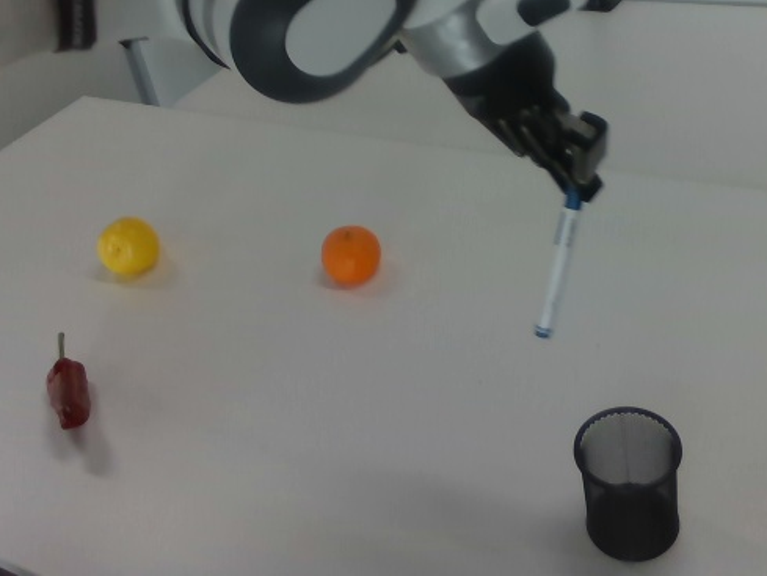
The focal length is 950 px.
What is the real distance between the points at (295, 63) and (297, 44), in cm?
1.1
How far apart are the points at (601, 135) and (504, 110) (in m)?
0.073
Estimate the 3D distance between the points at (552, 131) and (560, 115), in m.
0.014
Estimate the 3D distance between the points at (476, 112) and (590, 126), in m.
0.080
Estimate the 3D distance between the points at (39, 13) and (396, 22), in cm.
20.7
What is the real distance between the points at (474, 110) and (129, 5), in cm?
23.4
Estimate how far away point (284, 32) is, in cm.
51.9
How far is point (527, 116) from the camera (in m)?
0.681
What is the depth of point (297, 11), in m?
0.515
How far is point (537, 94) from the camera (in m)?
0.651
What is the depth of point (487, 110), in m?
0.655
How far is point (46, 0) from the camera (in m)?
0.555
